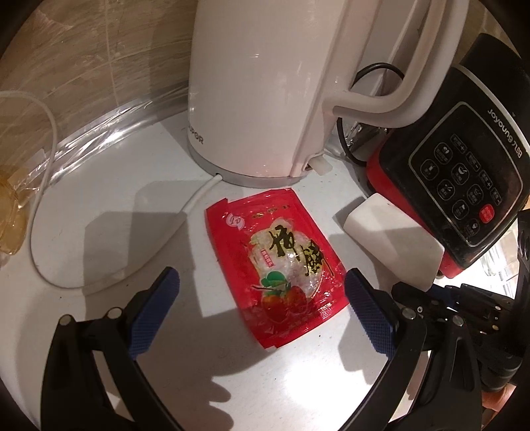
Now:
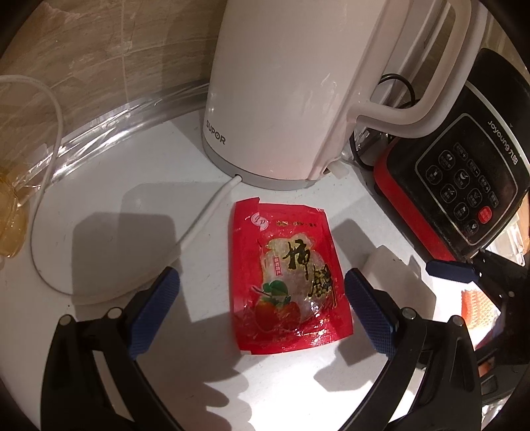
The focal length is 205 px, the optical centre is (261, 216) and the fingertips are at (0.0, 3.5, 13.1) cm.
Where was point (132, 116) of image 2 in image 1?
[123, 119]
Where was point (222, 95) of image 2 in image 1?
[201, 94]
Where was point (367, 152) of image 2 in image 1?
[361, 148]
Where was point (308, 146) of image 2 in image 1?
[284, 142]
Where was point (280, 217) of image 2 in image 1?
[254, 210]
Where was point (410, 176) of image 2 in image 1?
[403, 171]
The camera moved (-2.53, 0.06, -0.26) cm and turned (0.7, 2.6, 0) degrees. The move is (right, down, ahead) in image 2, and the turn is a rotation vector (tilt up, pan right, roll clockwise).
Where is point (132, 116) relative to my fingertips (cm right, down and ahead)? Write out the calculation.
In image 1: (123, 119)
Lens distortion: too large to triangulate
Estimated depth ~ 18.1 cm
Right of the camera ~ -15.0 cm
Down from the camera ~ -11.6 cm
Offset = (right, down, depth) - fingertips = (-15.0, -11.6, 18.1) - (0.0, 3.5, 13.1) = (-15.0, -15.1, 5.0) cm
Between the fingers? no
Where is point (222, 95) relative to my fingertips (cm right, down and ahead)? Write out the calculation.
In image 1: (201, 94)
Lens distortion: too large to triangulate
Estimated depth ~ 13.8 cm
Right of the camera ~ -3.1 cm
Down from the camera ~ -9.4 cm
Offset = (right, down, depth) - fingertips = (-3.1, -9.4, 13.8) - (0.0, 3.5, 13.1) = (-3.1, -12.9, 0.7) cm
Between the fingers? no
